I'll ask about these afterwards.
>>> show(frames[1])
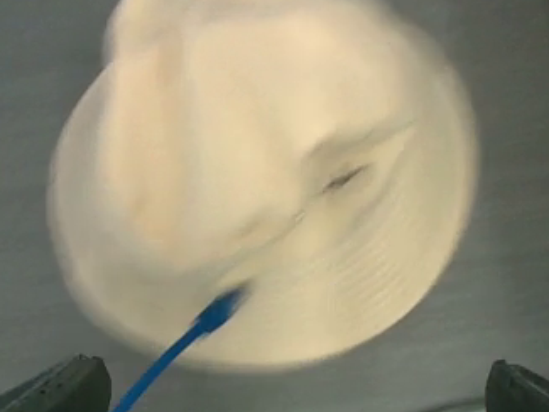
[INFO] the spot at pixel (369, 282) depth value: 410 mm.
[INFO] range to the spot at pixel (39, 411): 109 mm.
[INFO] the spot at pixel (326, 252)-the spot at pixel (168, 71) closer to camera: The spot at pixel (168, 71).
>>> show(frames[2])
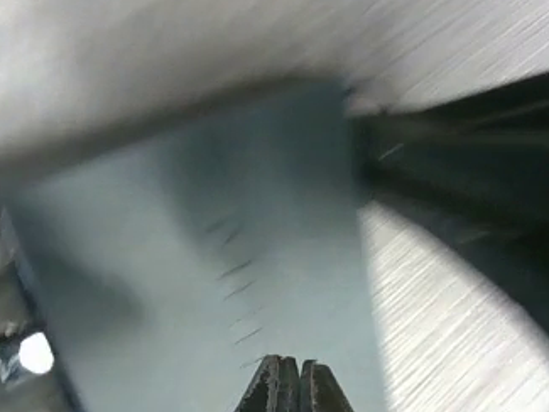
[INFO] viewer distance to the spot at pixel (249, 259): 183 mm.
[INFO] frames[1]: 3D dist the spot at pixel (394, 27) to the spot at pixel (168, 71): 223 mm.
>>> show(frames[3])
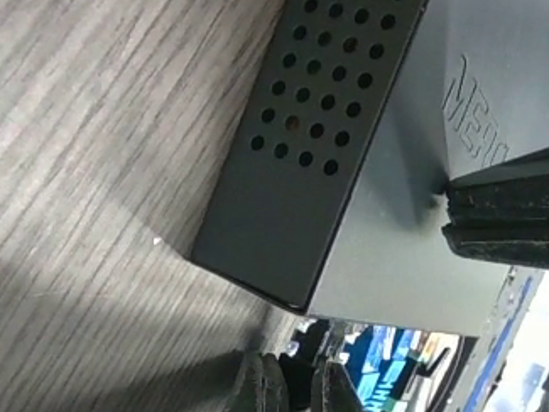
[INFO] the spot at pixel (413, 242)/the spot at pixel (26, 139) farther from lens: The spot at pixel (413, 242).
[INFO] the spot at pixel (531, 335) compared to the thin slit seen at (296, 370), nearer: The thin slit seen at (296, 370).
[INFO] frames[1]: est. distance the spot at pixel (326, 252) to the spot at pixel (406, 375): 96 mm.
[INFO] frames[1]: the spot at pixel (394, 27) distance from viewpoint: 478 mm.
